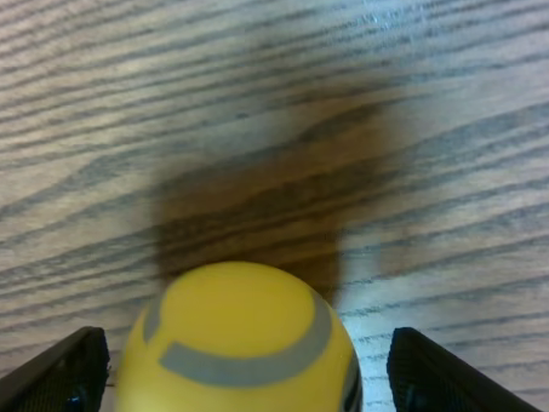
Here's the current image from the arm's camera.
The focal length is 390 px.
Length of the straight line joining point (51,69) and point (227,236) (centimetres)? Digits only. 7.2
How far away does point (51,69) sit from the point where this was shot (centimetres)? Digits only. 11.1
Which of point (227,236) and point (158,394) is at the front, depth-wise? point (158,394)
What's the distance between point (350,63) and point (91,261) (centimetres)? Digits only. 10.1
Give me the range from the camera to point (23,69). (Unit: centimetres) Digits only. 11.2
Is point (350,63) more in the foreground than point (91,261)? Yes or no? Yes.
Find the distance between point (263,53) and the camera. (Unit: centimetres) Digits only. 10.3
